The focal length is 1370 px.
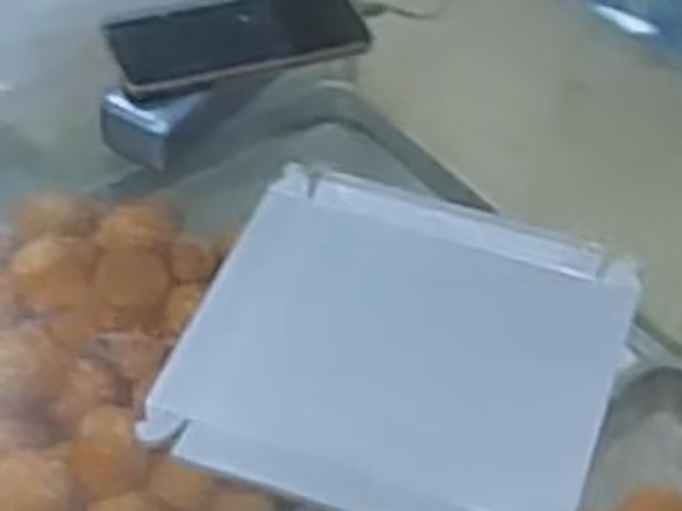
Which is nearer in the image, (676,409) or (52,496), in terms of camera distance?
(52,496)

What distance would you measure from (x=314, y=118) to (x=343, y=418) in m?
0.652

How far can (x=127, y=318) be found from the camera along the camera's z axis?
1022 mm

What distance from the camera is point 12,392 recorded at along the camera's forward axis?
3.185 ft

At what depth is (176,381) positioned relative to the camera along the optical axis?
718 millimetres

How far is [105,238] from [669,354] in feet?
1.551

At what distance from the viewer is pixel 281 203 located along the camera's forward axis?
80.2 cm

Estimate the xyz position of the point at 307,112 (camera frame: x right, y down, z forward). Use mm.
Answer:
(-33, -138, 1336)

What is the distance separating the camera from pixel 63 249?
1038mm

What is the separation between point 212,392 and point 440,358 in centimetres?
12.6

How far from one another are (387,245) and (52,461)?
30.6 centimetres

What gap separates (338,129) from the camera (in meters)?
1.336

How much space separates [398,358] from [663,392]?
0.449 m

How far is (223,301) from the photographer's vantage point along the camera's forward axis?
2.485ft

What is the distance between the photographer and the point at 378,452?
27.90 inches

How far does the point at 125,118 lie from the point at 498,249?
236 mm

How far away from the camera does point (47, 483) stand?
938 mm

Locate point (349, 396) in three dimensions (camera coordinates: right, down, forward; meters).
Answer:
(0.005, 0.075, 0.729)

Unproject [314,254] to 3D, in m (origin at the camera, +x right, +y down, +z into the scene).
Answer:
(-0.015, 0.000, 0.783)
